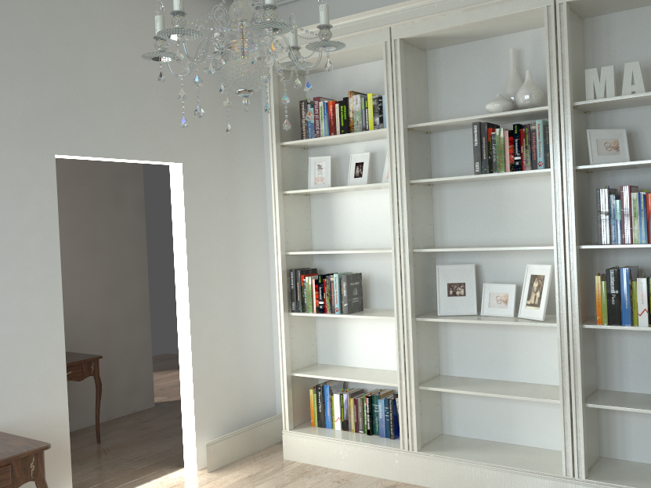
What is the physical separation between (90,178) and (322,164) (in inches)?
89.0

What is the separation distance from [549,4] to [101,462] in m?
4.05

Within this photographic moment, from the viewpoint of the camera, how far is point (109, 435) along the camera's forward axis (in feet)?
18.0

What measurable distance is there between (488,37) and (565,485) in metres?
2.55

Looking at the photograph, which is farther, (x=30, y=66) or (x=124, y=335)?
(x=124, y=335)

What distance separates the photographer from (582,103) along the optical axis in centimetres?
349

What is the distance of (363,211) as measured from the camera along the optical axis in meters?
4.69

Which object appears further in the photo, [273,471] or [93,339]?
[93,339]

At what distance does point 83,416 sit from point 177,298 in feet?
6.08

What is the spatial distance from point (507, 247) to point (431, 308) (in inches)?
29.7

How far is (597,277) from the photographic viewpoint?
3510 mm

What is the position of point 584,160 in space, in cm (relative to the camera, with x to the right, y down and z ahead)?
(141, -46, 374)

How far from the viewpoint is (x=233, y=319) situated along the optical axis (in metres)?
4.87

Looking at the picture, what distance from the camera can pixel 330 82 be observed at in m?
4.81

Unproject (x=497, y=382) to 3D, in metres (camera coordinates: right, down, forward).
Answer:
(1.03, 0.83, 4.11)

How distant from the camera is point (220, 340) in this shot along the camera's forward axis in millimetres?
4761

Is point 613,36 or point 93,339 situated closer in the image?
point 613,36

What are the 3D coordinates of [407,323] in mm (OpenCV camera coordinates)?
(487, 473, 4100)

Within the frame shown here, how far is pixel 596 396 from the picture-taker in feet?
12.0

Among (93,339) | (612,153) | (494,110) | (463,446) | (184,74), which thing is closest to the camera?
(184,74)

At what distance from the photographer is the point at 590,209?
380 centimetres

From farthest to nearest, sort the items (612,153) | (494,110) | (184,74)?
(494,110), (612,153), (184,74)

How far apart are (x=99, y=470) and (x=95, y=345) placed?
1411 mm
